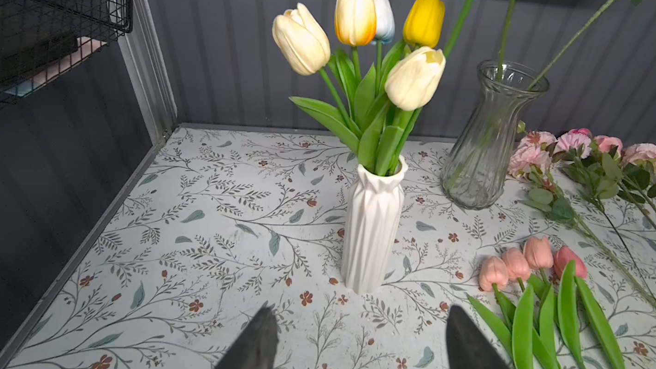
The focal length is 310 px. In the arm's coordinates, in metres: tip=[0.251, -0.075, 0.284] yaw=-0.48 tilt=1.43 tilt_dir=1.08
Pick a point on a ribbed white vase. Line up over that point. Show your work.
Ribbed white vase: pixel (378, 194)
Spot straight below the gripper: below the picture
Gap right in the picture ≈ 0.029 m
Gap up in the picture ≈ 0.175 m
Picture right, in the arm's axes = (cos(yaw), sin(yaw)) = (cos(-0.48), sin(-0.48)) = (0.887, -0.462)
Picture up, in the arm's axes = (-sin(yaw), cos(yaw)) = (0.462, 0.887)
Move = gap right * picture right + gap up * picture up = 0.029 * (0.887, -0.462) + 0.175 * (0.462, 0.887) = (0.107, 0.142) m
New position = tip + move = (0.251, -0.075) + (0.107, 0.142) = (0.358, 0.067) m
Distance to move = sqrt(0.107^2 + 0.142^2) = 0.178 m
Lined up already (within 0.02 m)? 0.178 >= 0.02, so no
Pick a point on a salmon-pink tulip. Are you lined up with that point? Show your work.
Salmon-pink tulip: pixel (494, 273)
Spot straight below the gripper: below the picture
Gap right in the picture ≈ 0.200 m
Gap up in the picture ≈ 0.191 m
Picture right, in the arm's axes = (cos(yaw), sin(yaw)) = (cos(-0.48), sin(-0.48)) = (0.887, -0.462)
Picture up, in the arm's axes = (-sin(yaw), cos(yaw)) = (0.462, 0.887)
Move = gap right * picture right + gap up * picture up = 0.200 * (0.887, -0.462) + 0.191 * (0.462, 0.887) = (0.266, 0.077) m
New position = tip + move = (0.251, -0.075) + (0.266, 0.077) = (0.517, 0.002) m
Distance to move = sqrt(0.266^2 + 0.077^2) = 0.277 m
Lined up (within 0.02 m)? 0.277 >= 0.02, so no
